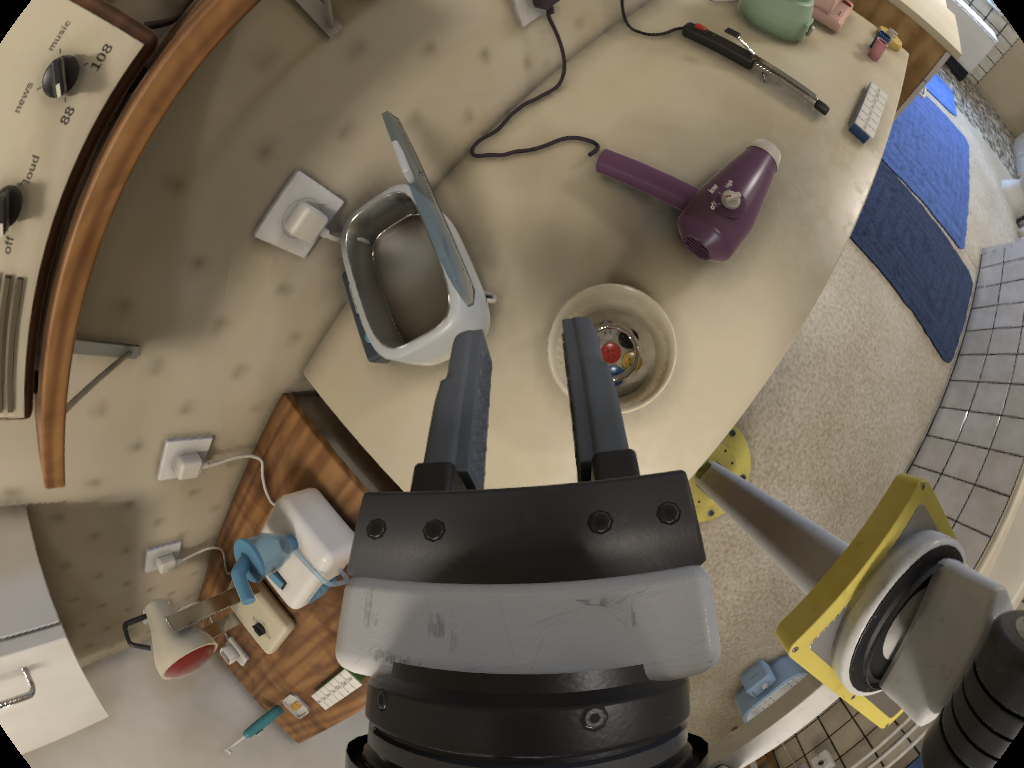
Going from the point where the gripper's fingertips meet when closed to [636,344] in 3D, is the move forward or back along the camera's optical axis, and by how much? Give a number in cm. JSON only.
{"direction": "forward", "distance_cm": 27.2}

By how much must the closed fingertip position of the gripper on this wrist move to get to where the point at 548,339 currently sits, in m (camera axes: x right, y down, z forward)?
(0.034, -0.032, 0.257)

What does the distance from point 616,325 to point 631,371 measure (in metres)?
0.055

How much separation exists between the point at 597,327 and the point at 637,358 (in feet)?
0.190

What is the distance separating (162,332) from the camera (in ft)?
0.890

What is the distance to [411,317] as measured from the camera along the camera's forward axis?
1.402 ft

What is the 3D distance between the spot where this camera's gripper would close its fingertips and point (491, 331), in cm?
33.5

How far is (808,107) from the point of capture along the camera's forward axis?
347 millimetres

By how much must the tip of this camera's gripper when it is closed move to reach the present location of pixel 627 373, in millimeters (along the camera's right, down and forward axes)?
(125, 3, 274)

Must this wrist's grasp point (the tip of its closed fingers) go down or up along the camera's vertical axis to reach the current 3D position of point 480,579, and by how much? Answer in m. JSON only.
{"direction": "down", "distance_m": 0.049}

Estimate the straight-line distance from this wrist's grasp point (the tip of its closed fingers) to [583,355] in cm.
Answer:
2.9

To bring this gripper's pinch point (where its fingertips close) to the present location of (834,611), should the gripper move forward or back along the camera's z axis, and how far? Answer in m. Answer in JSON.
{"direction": "forward", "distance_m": 0.020}

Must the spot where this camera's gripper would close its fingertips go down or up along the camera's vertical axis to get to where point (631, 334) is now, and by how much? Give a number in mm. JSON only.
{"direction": "up", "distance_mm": 41}

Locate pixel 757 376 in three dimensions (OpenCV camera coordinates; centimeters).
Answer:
(29.7, -0.9, 38.1)

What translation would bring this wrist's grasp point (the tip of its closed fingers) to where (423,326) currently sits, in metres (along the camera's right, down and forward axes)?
(-0.109, -0.053, 0.294)

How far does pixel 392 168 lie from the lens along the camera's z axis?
0.399 m

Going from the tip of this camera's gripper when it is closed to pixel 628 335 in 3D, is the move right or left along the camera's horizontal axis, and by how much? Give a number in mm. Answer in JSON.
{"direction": "right", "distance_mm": 128}

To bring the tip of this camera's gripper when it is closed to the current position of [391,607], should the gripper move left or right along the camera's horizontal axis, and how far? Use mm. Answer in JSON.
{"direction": "left", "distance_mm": 26}

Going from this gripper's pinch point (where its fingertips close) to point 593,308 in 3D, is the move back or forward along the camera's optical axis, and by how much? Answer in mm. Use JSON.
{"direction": "forward", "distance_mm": 288}
